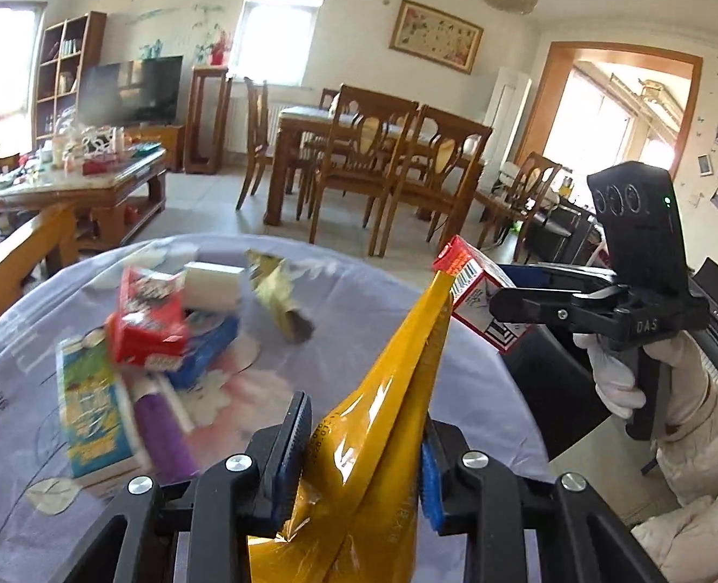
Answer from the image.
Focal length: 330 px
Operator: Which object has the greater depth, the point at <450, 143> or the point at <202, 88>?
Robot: point at <202, 88>
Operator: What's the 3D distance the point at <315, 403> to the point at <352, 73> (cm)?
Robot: 353
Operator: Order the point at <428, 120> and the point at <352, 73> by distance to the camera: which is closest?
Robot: point at <428, 120>
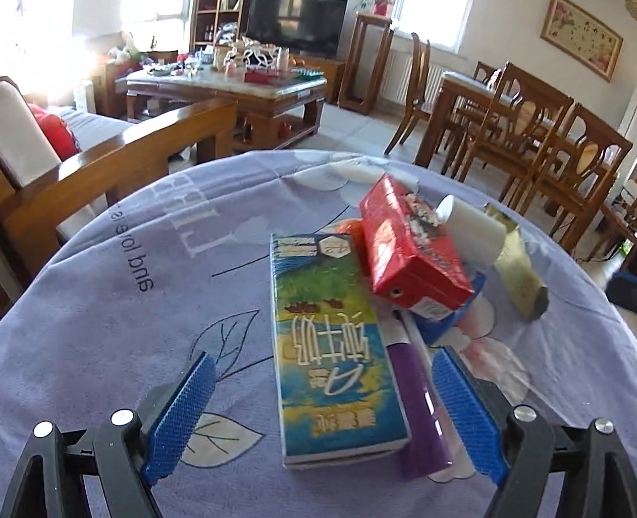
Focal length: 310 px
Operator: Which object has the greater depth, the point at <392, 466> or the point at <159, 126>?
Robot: point at <159, 126>
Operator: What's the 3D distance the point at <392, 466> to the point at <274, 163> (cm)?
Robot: 27
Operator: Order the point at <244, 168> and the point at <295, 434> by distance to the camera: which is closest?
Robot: point at <295, 434>
